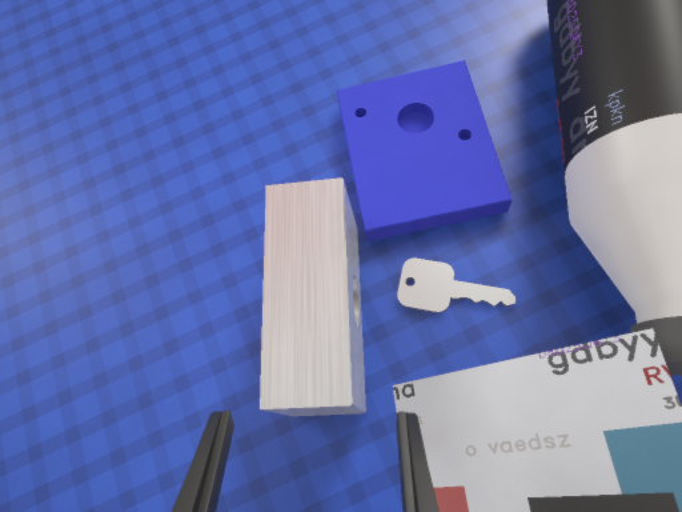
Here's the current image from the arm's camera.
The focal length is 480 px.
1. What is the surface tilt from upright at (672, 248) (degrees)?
54°.
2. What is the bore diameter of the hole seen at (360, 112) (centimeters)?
0.5 cm.
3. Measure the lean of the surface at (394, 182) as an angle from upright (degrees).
90°.
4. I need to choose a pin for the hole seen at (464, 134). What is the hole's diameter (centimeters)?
0.6 cm.
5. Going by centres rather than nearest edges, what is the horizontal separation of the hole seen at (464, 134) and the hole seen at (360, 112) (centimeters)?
4.8 cm.
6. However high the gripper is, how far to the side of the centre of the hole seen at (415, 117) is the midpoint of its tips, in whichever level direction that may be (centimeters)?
13.3 cm.
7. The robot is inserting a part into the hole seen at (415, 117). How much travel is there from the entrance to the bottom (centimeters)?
0.7 cm.
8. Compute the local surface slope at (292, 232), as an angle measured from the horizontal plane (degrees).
0°.
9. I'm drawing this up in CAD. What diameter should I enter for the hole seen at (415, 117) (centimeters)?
1.6 cm.
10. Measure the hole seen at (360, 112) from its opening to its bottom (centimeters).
0.6 cm.
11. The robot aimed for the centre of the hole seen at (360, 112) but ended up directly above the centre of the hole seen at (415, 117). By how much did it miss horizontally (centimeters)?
2.5 cm.
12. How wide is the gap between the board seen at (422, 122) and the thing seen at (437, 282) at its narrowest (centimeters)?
1.3 cm.
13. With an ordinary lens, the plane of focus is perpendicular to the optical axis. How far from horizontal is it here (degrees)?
23°.
